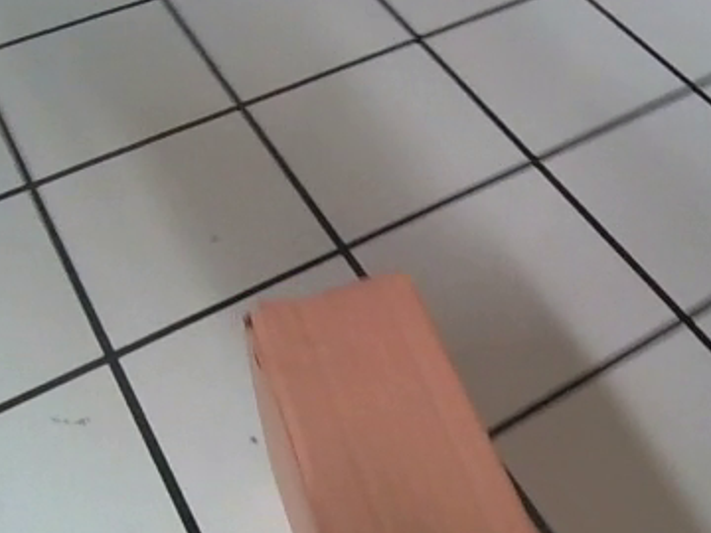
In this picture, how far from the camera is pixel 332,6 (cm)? 42 cm
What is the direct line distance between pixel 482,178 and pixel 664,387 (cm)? 12 cm
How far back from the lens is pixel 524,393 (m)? 0.29 m
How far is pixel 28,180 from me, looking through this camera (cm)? 35 cm
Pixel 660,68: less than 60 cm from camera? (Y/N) Y
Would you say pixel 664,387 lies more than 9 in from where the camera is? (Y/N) Y
